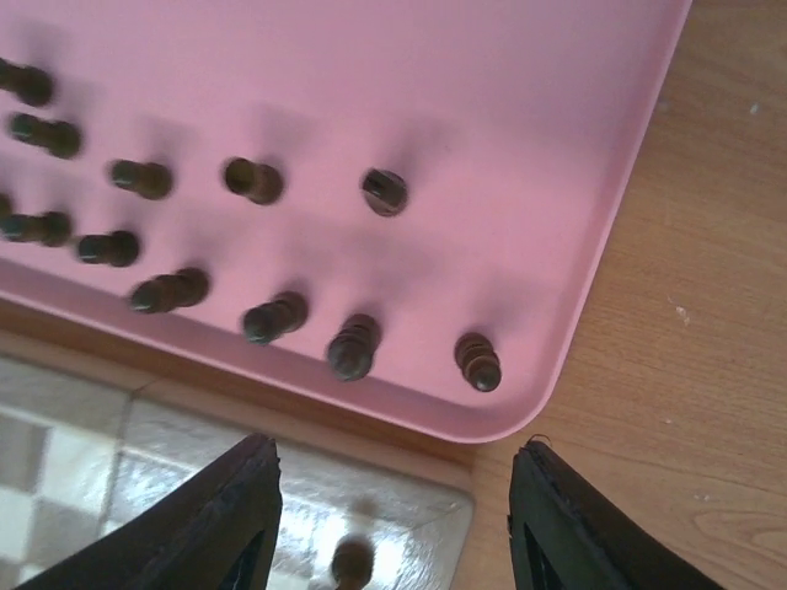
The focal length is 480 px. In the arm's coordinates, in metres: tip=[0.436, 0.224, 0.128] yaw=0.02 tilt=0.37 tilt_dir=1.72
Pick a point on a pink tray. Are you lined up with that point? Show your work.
Pink tray: pixel (509, 107)
Going straight down, the gripper lands at: (413, 353)
Offset right in the picture ≈ 0.038 m
Offset up in the picture ≈ 0.100 m
Picture right, in the arm's axes = (cos(yaw), sin(yaw)) = (cos(0.02), sin(0.02)) = (1.000, 0.020)
Picture up, in the arm's axes = (-sin(yaw), cos(yaw)) = (-0.020, 1.000)
Move = offset right * picture right + offset up * picture up = 0.038 * (1.000, 0.020) + 0.100 * (-0.020, 1.000) = (0.036, 0.101) m
Target = tip + move = (0.436, 0.224) + (0.036, 0.101) = (0.472, 0.325) m
Length of the move = sqrt(0.036^2 + 0.101^2) = 0.107 m
Lined up (within 0.02 m)? 0.107 >= 0.02, so no
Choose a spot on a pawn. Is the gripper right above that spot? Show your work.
Pawn: pixel (162, 294)
Going straight down, the gripper lands at: (413, 353)
Offset right in the picture ≈ -0.089 m
Offset up in the picture ≈ 0.027 m
Picture right, in the arm's axes = (cos(yaw), sin(yaw)) = (cos(0.02), sin(0.02)) = (1.000, 0.020)
Picture up, in the arm's axes = (-sin(yaw), cos(yaw)) = (-0.020, 1.000)
Move = offset right * picture right + offset up * picture up = -0.089 * (1.000, 0.020) + 0.027 * (-0.020, 1.000) = (-0.090, 0.025) m
Target = tip + move = (0.436, 0.224) + (-0.090, 0.025) = (0.346, 0.249) m
Length of the move = sqrt((-0.090)^2 + 0.025^2) = 0.093 m
Lined up (within 0.02 m)? 0.093 >= 0.02, so no
